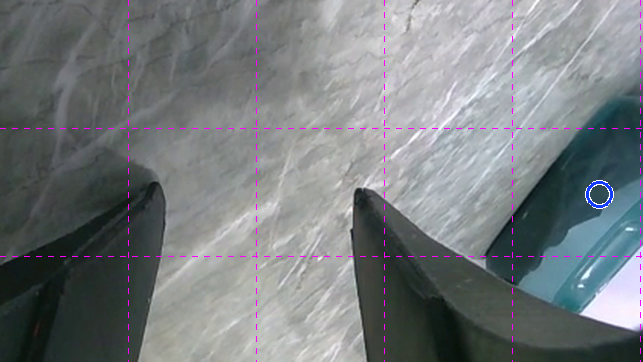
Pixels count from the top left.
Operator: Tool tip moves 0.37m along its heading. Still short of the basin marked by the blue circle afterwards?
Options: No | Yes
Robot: No
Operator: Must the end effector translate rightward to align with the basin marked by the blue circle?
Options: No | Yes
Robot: Yes
